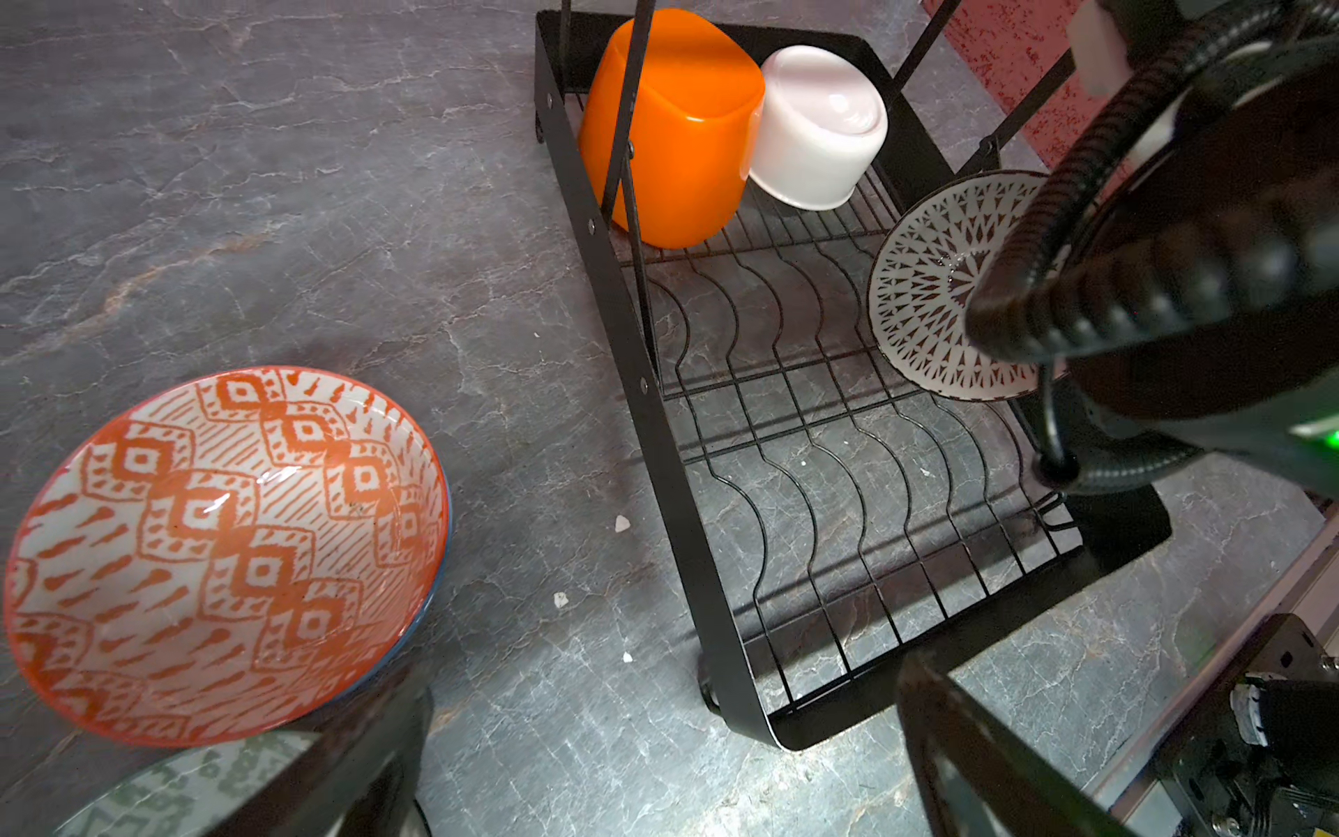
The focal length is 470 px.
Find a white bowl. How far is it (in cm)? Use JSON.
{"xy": [825, 117], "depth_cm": 32.1}
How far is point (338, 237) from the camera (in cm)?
28.5
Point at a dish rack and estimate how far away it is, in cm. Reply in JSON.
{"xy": [872, 536], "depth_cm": 29.9}
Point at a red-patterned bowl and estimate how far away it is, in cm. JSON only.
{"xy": [230, 550], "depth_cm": 19.0}
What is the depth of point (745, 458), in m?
0.298
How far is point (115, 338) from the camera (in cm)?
23.5
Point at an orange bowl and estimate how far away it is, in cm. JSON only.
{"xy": [699, 94], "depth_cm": 25.6}
